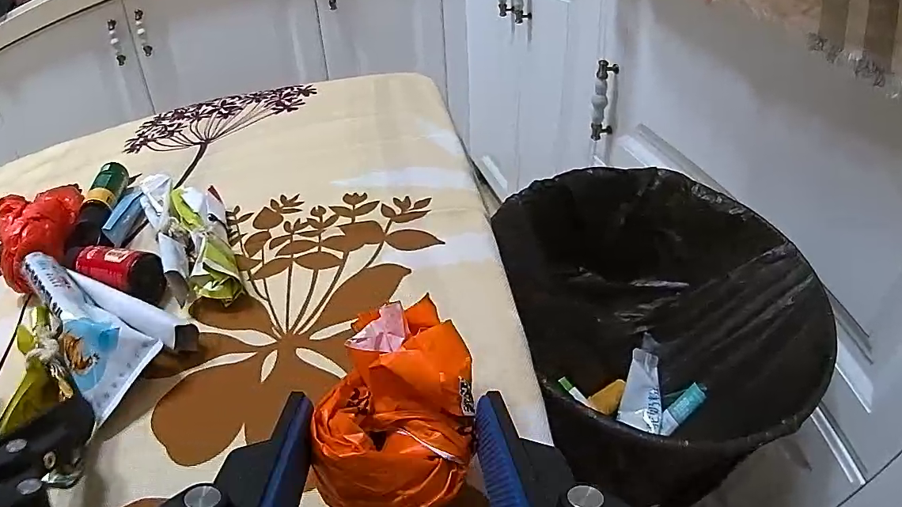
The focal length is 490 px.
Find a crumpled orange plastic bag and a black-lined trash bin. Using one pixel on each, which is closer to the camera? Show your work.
Crumpled orange plastic bag: pixel (396, 432), depth ~ 11.1 cm
Black-lined trash bin: pixel (744, 250), depth ~ 33.5 cm
Compare the depths: 11.1 < 33.5
Closer: crumpled orange plastic bag
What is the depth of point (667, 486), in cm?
24.5
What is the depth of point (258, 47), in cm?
100.8
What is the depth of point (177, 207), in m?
0.24
